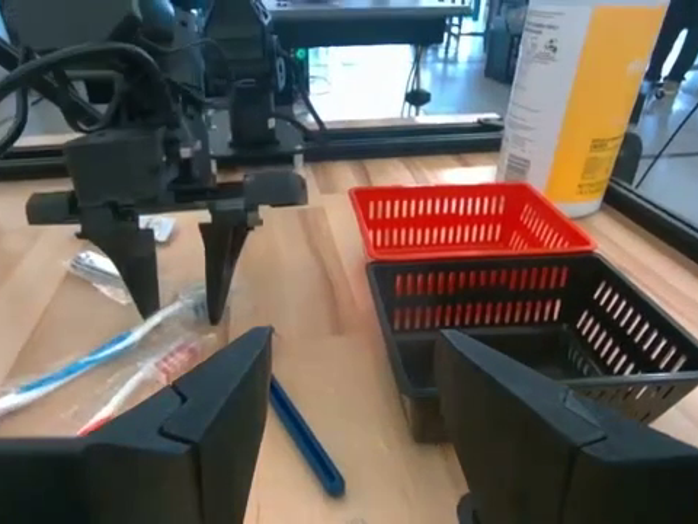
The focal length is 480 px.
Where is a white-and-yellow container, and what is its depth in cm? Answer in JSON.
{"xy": [583, 95], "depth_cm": 40.3}
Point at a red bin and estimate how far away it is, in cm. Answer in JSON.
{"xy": [467, 226], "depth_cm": 40.8}
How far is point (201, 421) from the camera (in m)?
0.064
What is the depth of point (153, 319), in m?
0.333
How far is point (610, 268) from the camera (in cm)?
28.9
